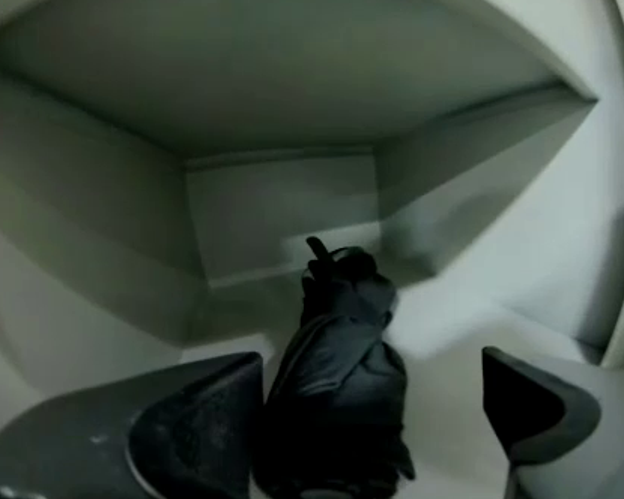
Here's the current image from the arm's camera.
The distance between the lens and pixel <468, 117> is 17.1cm.
In camera coordinates, the locker at pixel <277, 212> has a depth of 37.2cm.
Pixel <448, 359> sits 14.0cm from the camera.
The estimated depth of pixel <502, 287> from the camera is 17.5cm.
